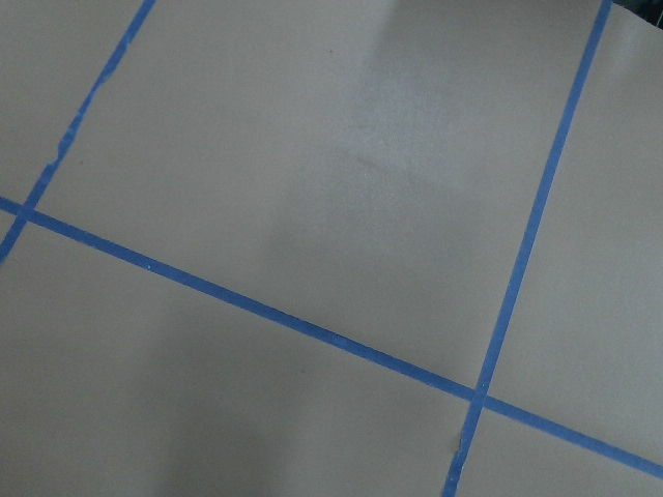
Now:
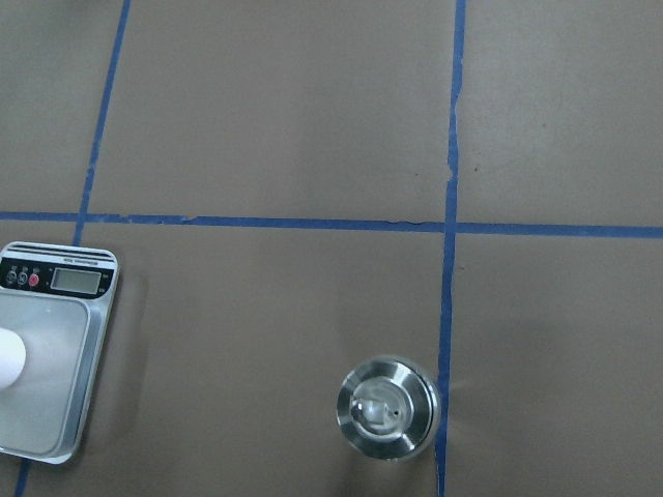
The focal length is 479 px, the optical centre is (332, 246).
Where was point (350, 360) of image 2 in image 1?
out of view
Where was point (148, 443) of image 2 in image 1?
out of view
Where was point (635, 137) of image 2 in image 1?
[244, 190]
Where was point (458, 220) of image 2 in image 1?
[37, 208]
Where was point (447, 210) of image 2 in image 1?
[31, 194]
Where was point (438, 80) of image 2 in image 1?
[95, 55]
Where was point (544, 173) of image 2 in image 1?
[144, 192]
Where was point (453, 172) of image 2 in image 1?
[58, 156]
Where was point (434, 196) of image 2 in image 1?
[26, 174]
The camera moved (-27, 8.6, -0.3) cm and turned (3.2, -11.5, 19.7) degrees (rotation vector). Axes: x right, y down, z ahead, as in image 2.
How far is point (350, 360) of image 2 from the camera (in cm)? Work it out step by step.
Match in image 1: out of view, so can't triangulate
Depth by eye ≈ 42.7 cm
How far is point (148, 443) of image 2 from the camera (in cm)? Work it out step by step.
Match in image 1: out of view, so can't triangulate
Depth by eye ≈ 44.6 cm
